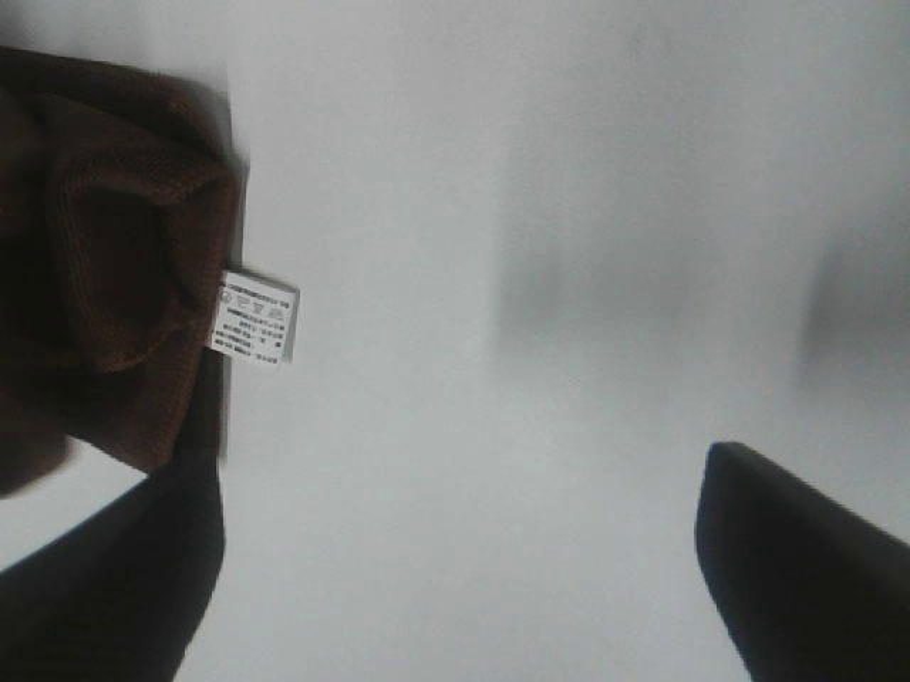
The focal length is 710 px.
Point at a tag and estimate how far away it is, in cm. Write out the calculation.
Position in the image: (253, 320)
Edges: (247, 360), (265, 277)
Size in pixels = sqrt((265 - 247)^2 + (360 - 277)^2) = 85 px
Real size ≈ 2.8 cm
Depth = focal length * real size / size in pixels = 710 * 2.8 / 85 = 23.4 cm
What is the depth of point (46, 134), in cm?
21.8
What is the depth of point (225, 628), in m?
0.263
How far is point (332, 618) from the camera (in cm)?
24.0
